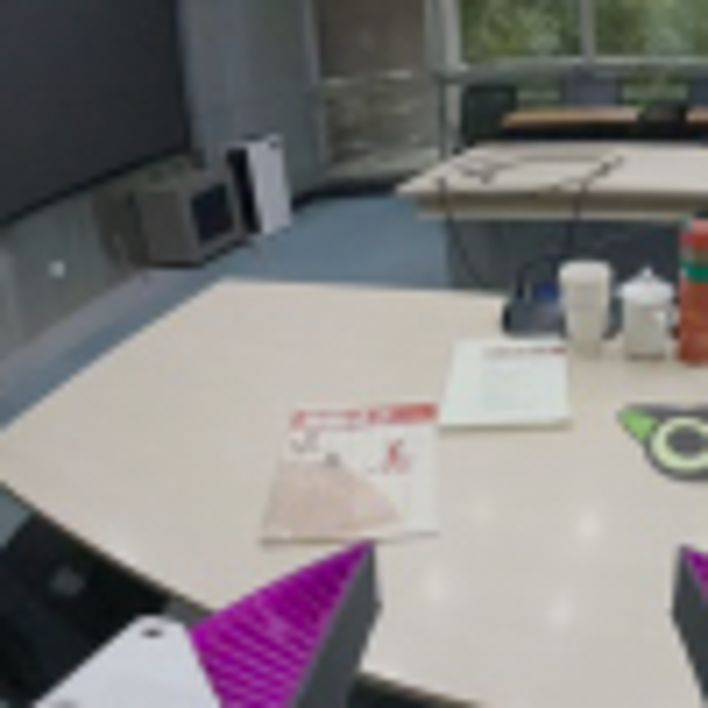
Let me check the distance from the white paper sheet at (350, 463) to the reddish bottle at (704, 293).
a) 233 cm b) 56 cm c) 90 cm d) 144 cm
b

Next: the reddish bottle at (704, 293) or the spot at (17, 116), which is closer to the camera?
a) the spot at (17, 116) b) the reddish bottle at (704, 293)
b

Tell me the distance between the camera and the white cup at (591, 300).
a) 326 cm b) 89 cm c) 170 cm
b

How far is the spot at (81, 293) from the white cup at (591, 300)?
a) 75 cm b) 410 cm c) 132 cm d) 233 cm
b

I need to know: is the spot at (95, 251) nearer the camera than the white paper sheet at (350, 463) is?
a) Yes b) No
b

50 cm: is the spot at (215, 392) farther than that from the camera?
a) No b) Yes
b

From the spot at (215, 392), how far is the spot at (201, 258)?
a) 183 cm b) 361 cm c) 712 cm d) 1404 cm
b

